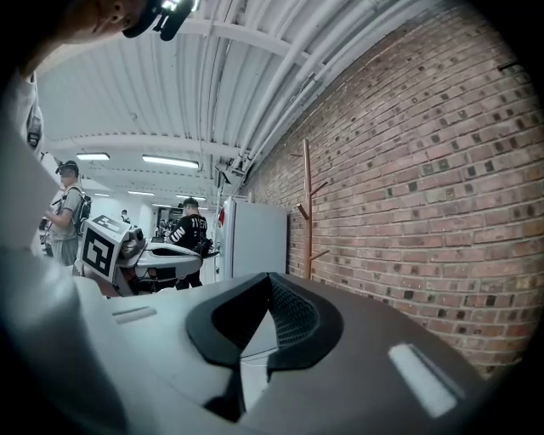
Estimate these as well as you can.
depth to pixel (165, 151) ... 91.5 inches.
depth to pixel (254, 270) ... 39.2 inches.
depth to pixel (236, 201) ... 39.1 inches.
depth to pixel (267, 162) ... 79.6 inches.
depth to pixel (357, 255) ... 23.9 inches.
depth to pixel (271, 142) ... 70.8 inches.
